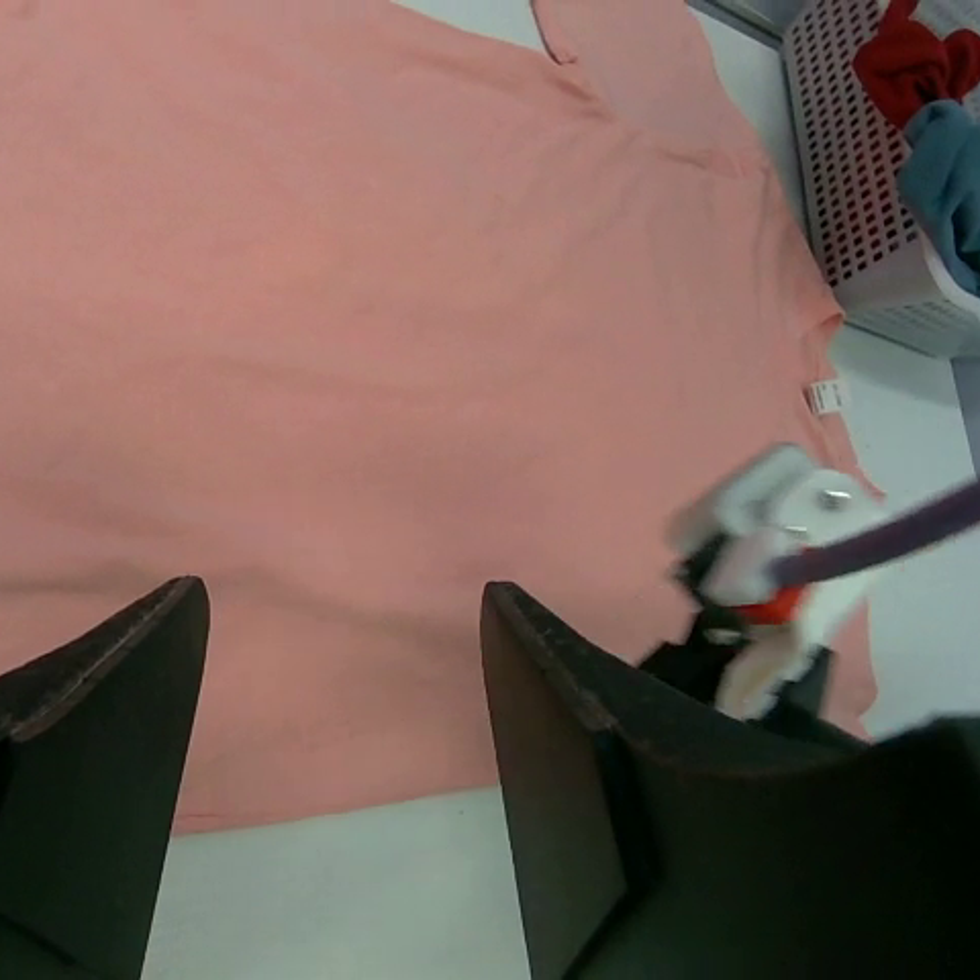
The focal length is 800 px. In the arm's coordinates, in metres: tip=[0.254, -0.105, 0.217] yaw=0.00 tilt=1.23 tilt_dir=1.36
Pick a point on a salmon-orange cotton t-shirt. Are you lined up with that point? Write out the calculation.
Salmon-orange cotton t-shirt: at (352, 311)
Going straight down, the gripper lands at: (103, 671)
Gap right in the image: about 0.103 m
Gap up in the image: about 0.185 m
Image right, in the arm's axes = (cos(yaw), sin(yaw)) = (cos(0.00), sin(0.00)) = (1.000, 0.000)
Image up, in the arm's axes = (-sin(yaw), cos(yaw)) = (0.000, 1.000)
Move = gap right * image right + gap up * image up = 0.103 * (1.000, 0.000) + 0.185 * (0.000, 1.000) = (0.103, 0.185) m
Goal = tip + move = (0.254, -0.105) + (0.103, 0.185) = (0.357, 0.080) m
Length of the move = sqrt(0.103^2 + 0.185^2) = 0.212 m
Lined up (within 0.02 m)? 0.212 >= 0.02, so no
